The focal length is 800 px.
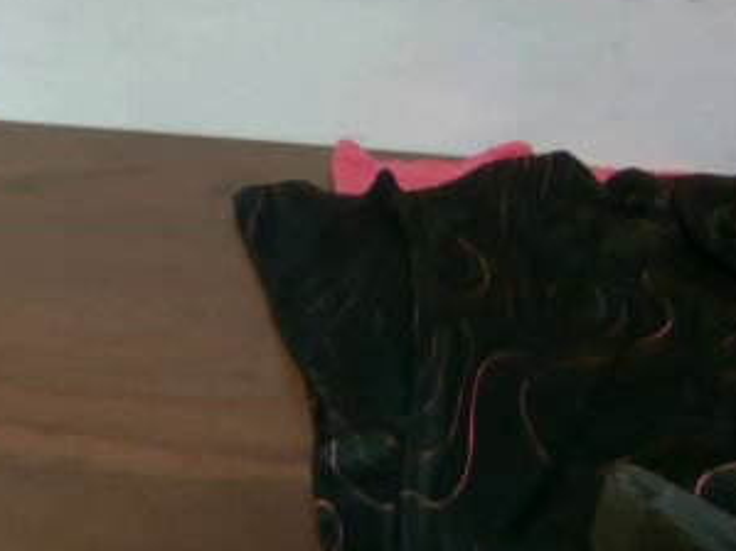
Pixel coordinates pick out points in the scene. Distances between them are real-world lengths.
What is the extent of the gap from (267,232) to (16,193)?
16.5cm

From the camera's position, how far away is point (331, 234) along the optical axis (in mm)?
467

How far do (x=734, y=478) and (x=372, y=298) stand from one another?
171 mm

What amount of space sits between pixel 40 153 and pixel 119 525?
321 millimetres

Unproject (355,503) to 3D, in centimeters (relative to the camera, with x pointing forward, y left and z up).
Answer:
(31.8, 0.6, -8.8)

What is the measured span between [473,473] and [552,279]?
0.154 m

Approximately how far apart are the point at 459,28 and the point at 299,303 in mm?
241

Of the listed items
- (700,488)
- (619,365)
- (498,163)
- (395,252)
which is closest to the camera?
(700,488)

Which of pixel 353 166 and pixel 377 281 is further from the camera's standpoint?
pixel 353 166

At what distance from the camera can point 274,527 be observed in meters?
0.305

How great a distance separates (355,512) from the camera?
1.030 ft

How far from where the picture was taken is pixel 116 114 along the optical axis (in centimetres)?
55.8

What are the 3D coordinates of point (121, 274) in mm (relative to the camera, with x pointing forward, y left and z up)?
(422, 134, 0)

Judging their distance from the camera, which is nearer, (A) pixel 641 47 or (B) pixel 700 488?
(B) pixel 700 488

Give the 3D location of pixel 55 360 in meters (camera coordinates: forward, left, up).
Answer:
(0.355, 0.145, -0.040)

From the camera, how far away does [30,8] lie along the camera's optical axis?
0.510m

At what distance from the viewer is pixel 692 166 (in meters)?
0.616

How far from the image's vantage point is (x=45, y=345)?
36.2 centimetres

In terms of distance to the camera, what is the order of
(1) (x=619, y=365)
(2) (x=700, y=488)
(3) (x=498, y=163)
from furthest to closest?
(3) (x=498, y=163) → (1) (x=619, y=365) → (2) (x=700, y=488)

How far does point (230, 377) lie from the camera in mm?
371

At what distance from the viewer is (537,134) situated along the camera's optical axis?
594 mm

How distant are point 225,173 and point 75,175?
102 mm

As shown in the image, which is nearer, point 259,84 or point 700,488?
point 700,488
